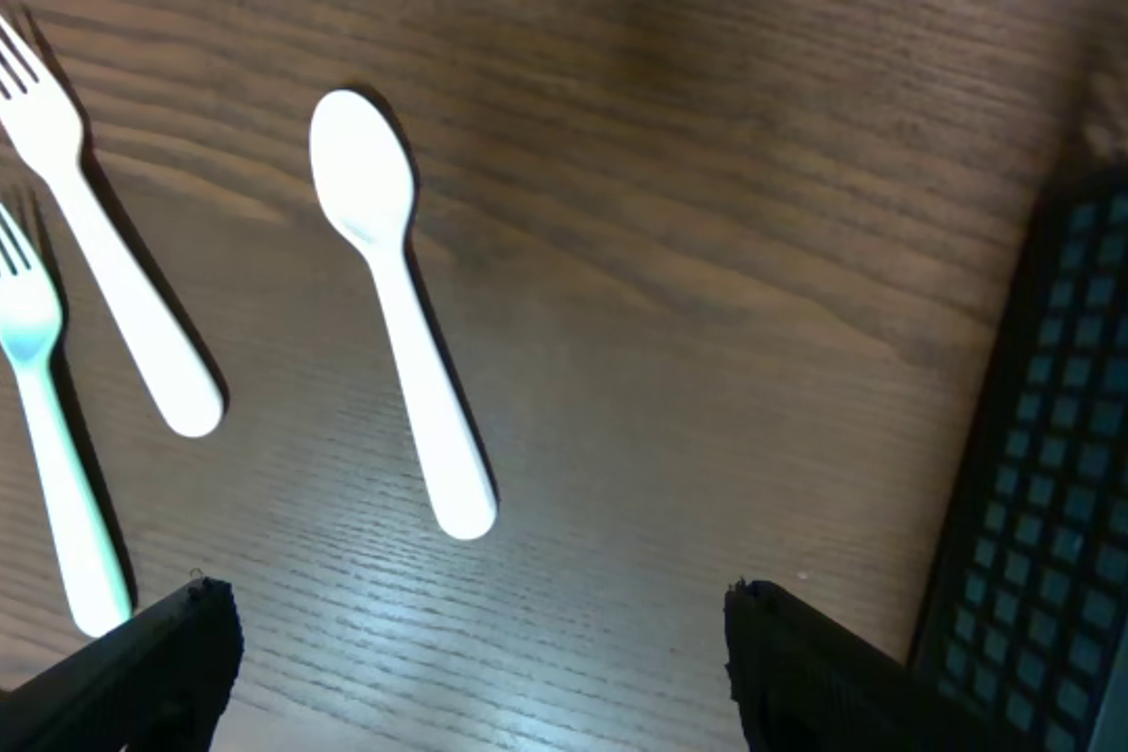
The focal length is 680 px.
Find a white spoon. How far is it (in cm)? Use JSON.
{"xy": [397, 314], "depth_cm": 23.9}
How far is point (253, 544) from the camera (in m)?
0.25
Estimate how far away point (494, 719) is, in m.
0.25
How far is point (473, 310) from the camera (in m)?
0.24
